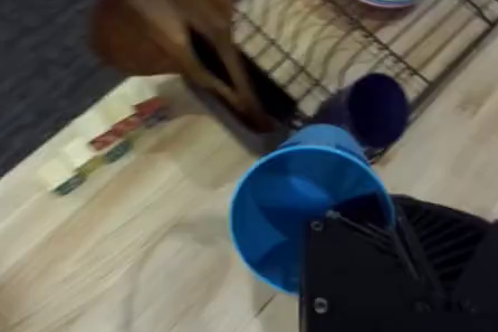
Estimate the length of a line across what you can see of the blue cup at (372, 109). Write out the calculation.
True size ≈ 8.0 cm
Opposite edges: (338, 92), (405, 125)
Size in pixels = √((405 - 338)² + (125 - 92)²) = 75 px
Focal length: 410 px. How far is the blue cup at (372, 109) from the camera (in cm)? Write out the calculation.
Distance = focal length · true size / size in pixels = 410 · 8.0 / 75 = 43.7 cm
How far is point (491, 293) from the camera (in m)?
0.125
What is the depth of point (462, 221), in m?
0.165
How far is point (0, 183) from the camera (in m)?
0.460
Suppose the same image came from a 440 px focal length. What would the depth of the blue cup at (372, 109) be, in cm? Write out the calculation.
Distance = focal length · true size / size in pixels = 440 · 8.0 / 75 = 46.9 cm
